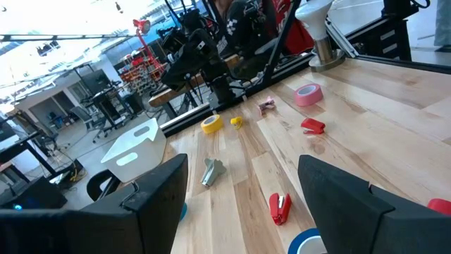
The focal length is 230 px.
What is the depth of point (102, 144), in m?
4.762
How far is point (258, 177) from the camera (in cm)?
37.9
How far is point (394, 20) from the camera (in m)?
0.699
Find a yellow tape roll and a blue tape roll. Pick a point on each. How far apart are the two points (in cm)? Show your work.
Yellow tape roll: pixel (212, 123), depth ≈ 63.3 cm
Blue tape roll: pixel (304, 236), depth ≈ 22.9 cm
Difference in the image plane ≈ 17.0 cm
Depth difference = 63.3 - 22.9 = 40.4 cm
Distance = √(difference in the image plane² + depth difference²) = √(17.0² + 40.4²) = 43.8 cm
